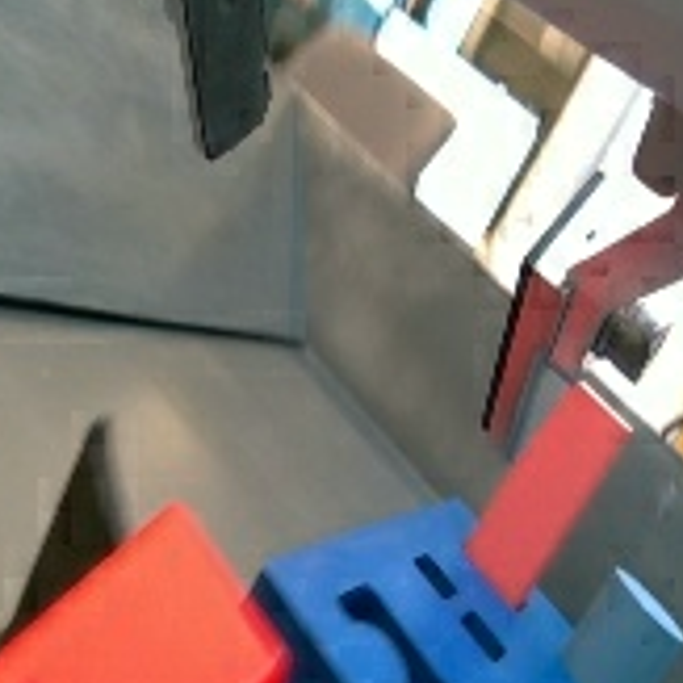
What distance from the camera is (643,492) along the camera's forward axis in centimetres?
52.8

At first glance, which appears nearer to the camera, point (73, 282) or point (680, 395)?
point (73, 282)

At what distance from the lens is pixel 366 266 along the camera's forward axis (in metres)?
0.64

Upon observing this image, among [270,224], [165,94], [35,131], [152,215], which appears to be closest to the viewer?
[35,131]

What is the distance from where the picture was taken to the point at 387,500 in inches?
20.06

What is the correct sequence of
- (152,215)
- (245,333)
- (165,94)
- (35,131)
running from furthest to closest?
(245,333) → (165,94) → (152,215) → (35,131)

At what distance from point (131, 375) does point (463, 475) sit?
12.09 inches

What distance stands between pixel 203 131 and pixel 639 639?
305mm

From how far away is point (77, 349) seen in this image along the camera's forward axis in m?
0.38

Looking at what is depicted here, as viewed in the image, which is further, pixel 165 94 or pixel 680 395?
pixel 680 395

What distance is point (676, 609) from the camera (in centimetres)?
50.1

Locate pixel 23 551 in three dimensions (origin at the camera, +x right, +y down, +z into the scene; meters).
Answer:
(-0.126, 0.062, 0.253)

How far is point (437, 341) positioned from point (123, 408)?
0.32m

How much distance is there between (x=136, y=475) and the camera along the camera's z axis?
1.093 feet

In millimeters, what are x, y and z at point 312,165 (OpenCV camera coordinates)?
(-30, -135, 678)

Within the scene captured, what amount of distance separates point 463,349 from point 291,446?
0.20 metres

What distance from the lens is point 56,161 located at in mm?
404

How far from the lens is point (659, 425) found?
22.95 inches

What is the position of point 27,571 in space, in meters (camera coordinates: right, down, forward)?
(-0.122, 0.067, 0.247)

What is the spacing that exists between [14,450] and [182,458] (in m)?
0.10

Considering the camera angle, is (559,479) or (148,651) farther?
(559,479)

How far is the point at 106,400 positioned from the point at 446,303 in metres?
0.34

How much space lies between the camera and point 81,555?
201mm
